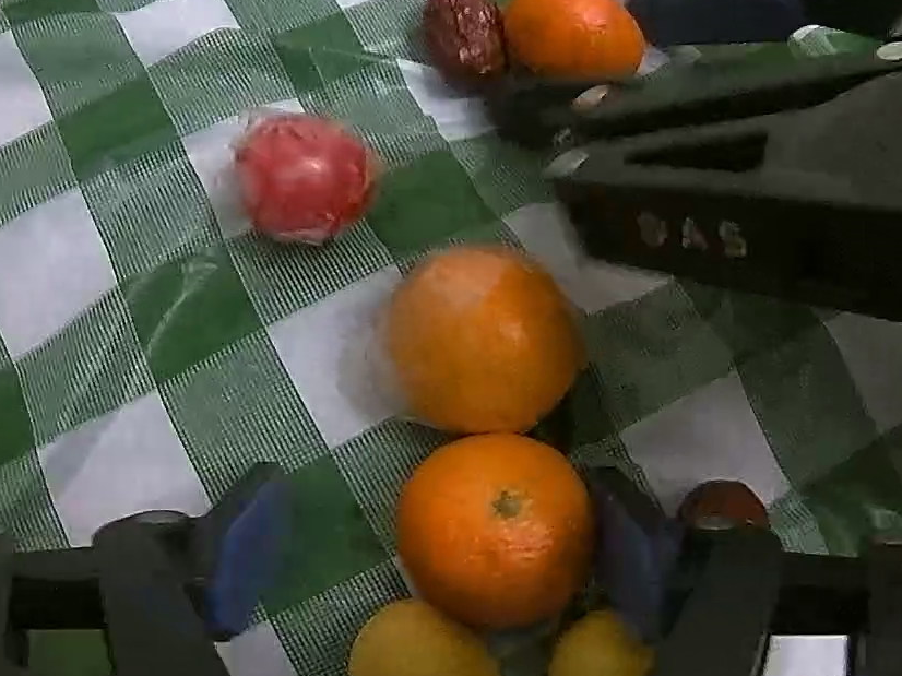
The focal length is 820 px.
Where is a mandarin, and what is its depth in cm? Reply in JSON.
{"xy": [496, 528], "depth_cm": 13.5}
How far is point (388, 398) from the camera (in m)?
0.17
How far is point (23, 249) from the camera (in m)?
0.18
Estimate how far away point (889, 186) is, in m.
0.10
